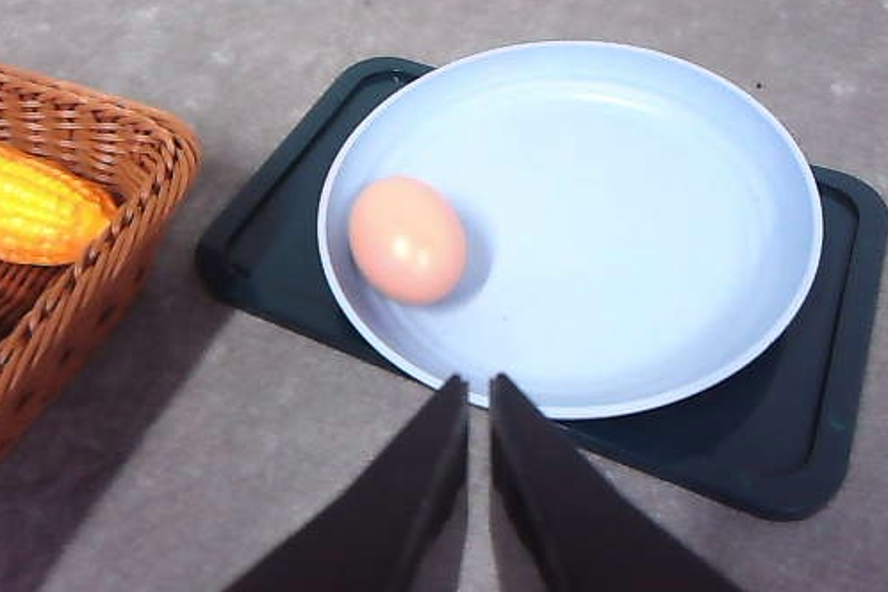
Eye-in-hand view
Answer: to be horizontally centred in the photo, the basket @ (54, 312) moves right.
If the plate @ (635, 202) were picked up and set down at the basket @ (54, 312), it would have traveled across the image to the left.
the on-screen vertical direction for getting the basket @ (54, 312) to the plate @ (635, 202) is up
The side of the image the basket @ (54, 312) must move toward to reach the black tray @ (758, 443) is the right.
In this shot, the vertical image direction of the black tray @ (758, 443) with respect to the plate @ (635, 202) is down.
